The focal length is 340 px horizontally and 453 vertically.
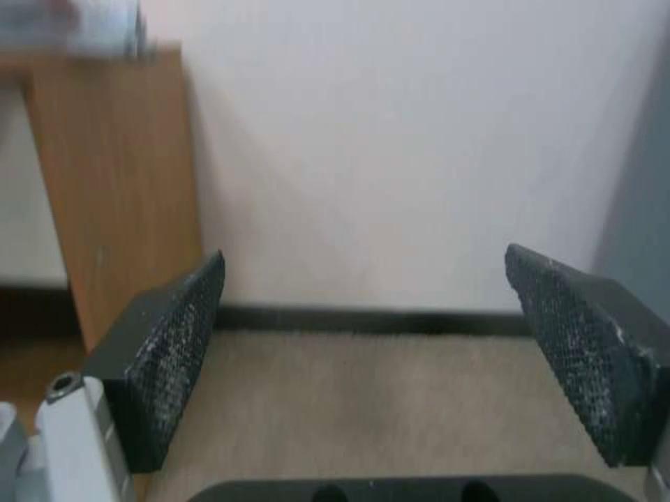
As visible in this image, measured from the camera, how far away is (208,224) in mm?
695

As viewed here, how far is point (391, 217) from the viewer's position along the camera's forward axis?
0.710 m

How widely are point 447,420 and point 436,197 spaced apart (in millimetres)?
331

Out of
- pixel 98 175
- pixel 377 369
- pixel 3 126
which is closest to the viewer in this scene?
pixel 3 126

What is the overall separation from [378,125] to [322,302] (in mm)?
318

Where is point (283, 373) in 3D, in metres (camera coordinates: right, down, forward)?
(-0.108, 0.188, 0.694)

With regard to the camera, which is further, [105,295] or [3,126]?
[105,295]

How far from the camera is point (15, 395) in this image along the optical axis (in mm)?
515

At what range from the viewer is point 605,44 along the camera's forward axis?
23.58 inches

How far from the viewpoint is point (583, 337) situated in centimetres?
8.6

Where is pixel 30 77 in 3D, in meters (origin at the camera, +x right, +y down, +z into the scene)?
(-0.262, -0.112, 0.287)

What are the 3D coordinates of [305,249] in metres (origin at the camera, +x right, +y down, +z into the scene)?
(-0.065, -0.003, 0.728)

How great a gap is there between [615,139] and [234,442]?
842 mm

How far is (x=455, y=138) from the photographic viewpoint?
25.81 inches

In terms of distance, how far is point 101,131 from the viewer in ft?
1.229

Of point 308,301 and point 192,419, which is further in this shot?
point 308,301

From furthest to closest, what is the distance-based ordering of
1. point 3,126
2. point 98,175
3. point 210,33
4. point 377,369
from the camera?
point 377,369 → point 210,33 → point 98,175 → point 3,126

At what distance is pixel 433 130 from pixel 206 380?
57.2 cm

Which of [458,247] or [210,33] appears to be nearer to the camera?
[210,33]

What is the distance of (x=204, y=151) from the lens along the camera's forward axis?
64.5 centimetres

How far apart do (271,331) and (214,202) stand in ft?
0.837

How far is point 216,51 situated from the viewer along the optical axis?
588mm

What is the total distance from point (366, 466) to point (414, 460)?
0.088 metres
